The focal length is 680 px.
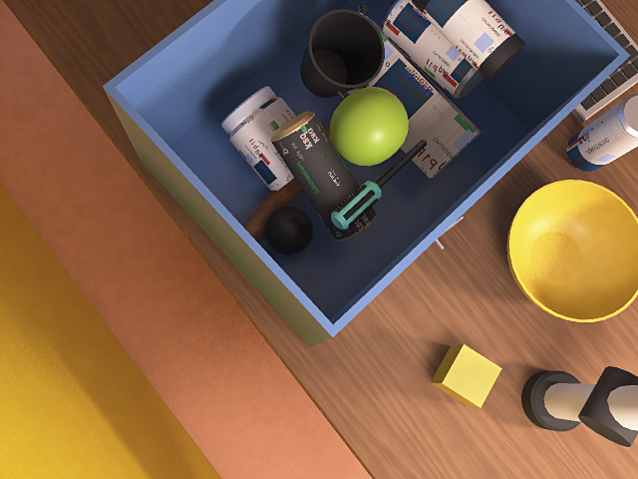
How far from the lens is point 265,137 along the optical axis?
72.6 cm

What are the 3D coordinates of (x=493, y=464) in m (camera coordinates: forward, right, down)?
(0.789, 0.203, 0.261)

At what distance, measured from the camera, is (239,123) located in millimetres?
732

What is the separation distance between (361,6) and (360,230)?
32.5cm

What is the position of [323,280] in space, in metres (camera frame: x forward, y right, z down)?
(0.807, 0.005, 0.049)

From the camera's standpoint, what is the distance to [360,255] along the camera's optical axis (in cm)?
81.8

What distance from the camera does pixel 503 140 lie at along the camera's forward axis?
865 millimetres

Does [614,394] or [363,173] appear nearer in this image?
[614,394]

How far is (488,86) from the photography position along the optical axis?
34.26 inches

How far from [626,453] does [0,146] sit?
1.448m

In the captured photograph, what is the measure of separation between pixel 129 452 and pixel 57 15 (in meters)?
0.566

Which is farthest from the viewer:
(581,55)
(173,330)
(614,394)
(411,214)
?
(173,330)

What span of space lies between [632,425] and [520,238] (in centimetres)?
28.3

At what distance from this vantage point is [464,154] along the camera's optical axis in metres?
0.856

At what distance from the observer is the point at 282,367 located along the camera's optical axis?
156.5 cm

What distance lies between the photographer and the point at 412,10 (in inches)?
29.54

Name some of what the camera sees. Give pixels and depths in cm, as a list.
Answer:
- can [319, 171]: 68.6 cm
- screwdriver [369, 193]: 69.1 cm
- jar [257, 135]: 72.7 cm
- ball [288, 231]: 75.3 cm

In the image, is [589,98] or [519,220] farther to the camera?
[589,98]
